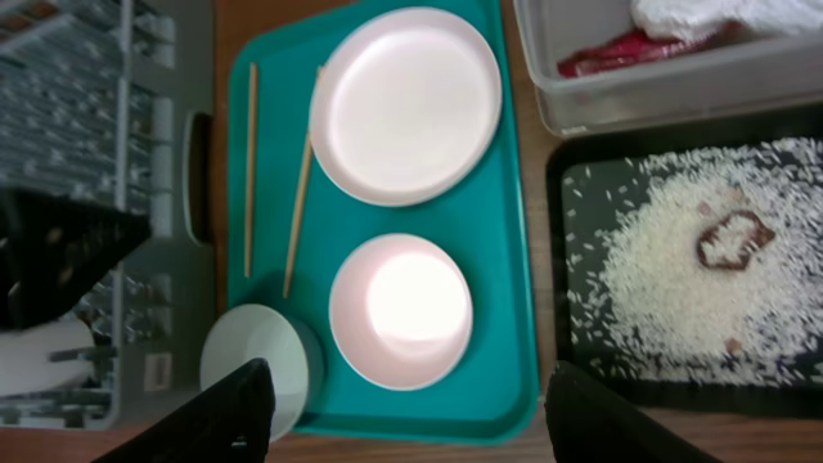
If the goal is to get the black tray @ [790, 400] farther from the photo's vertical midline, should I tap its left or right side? left
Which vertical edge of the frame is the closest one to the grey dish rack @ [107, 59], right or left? left
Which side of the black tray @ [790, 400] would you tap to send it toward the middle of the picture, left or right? right
